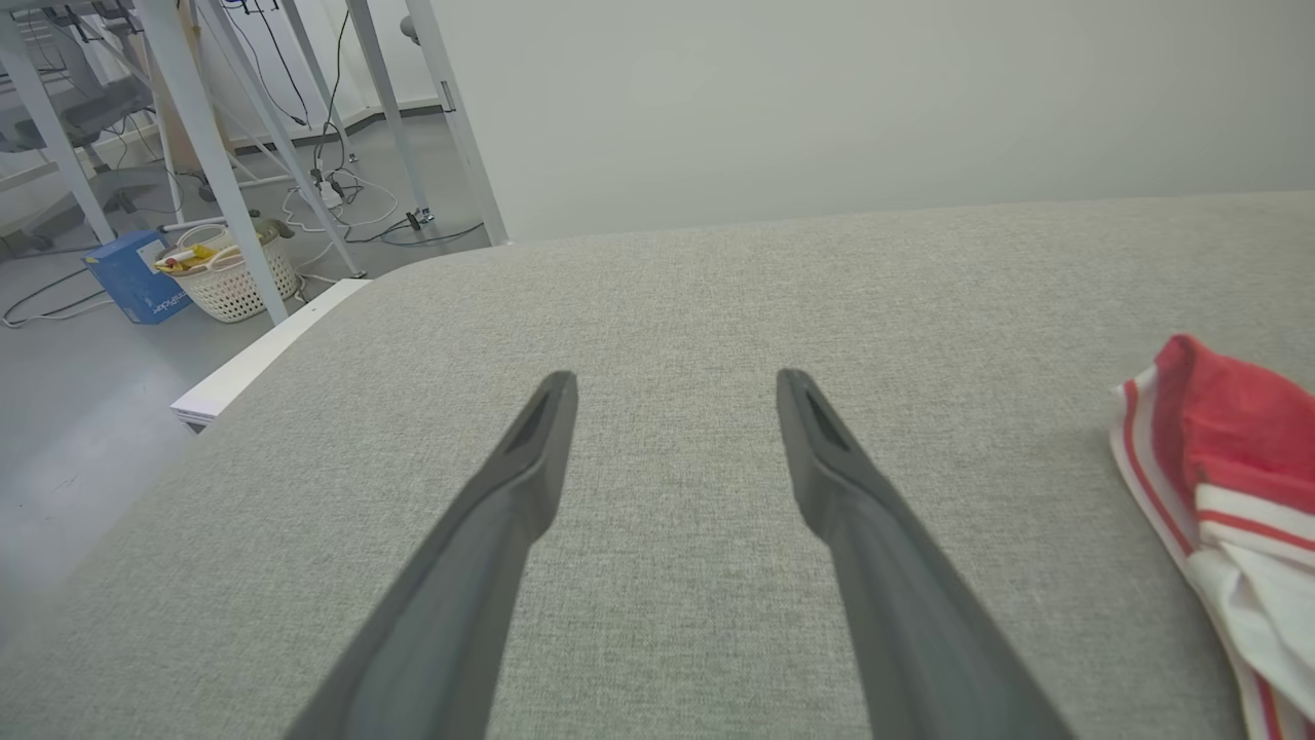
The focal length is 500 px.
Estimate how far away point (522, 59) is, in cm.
57.1
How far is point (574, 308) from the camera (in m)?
0.33
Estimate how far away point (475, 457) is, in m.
0.24
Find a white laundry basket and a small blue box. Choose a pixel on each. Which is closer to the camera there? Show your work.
White laundry basket: at (217, 284), depth ≈ 113.6 cm
Small blue box: at (148, 294), depth ≈ 125.7 cm
Depths: 113.6 < 125.7
Closer to the camera: white laundry basket
